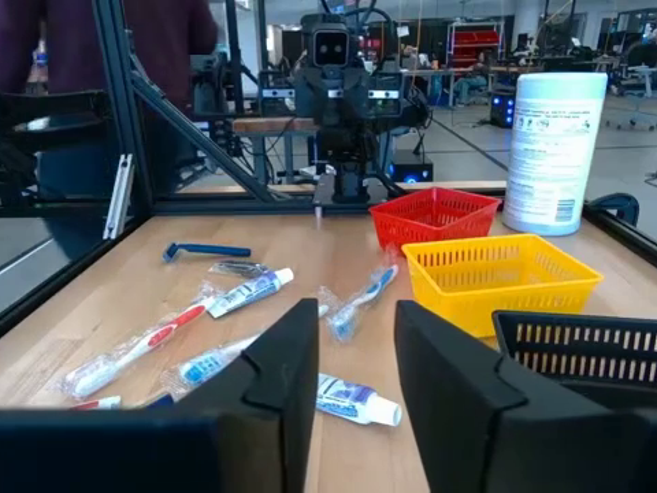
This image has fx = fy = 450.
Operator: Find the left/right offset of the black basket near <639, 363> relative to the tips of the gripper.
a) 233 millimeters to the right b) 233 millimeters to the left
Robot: a) 233 millimeters to the right
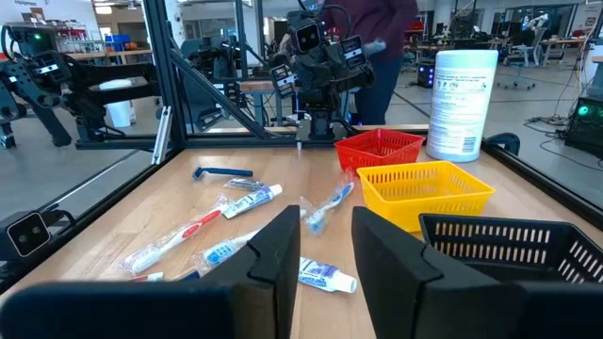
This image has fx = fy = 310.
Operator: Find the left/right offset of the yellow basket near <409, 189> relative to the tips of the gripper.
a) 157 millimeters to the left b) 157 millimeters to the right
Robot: b) 157 millimeters to the right
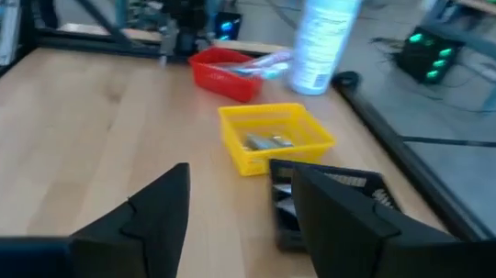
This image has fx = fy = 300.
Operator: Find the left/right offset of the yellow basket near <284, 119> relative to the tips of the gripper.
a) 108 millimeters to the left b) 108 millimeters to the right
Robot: b) 108 millimeters to the right
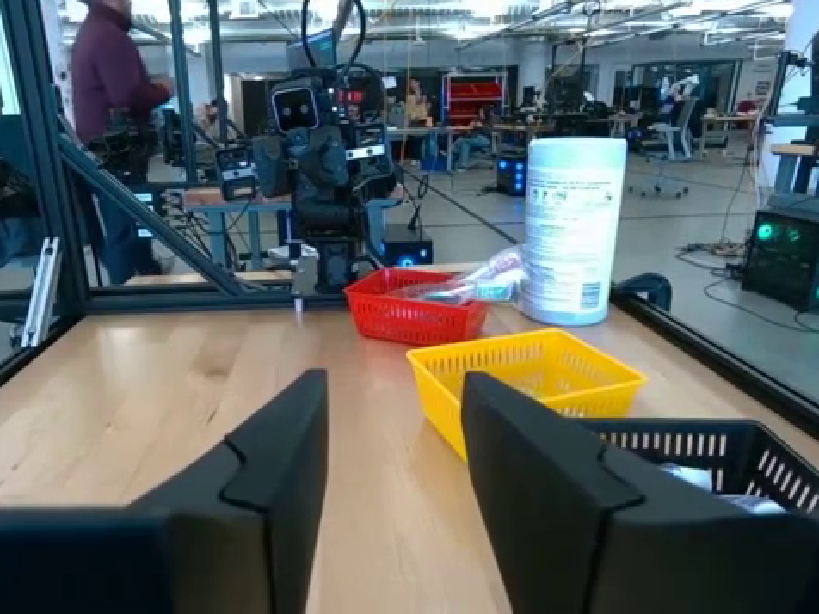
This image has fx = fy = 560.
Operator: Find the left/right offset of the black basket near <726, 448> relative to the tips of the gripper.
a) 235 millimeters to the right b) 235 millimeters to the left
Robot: a) 235 millimeters to the right
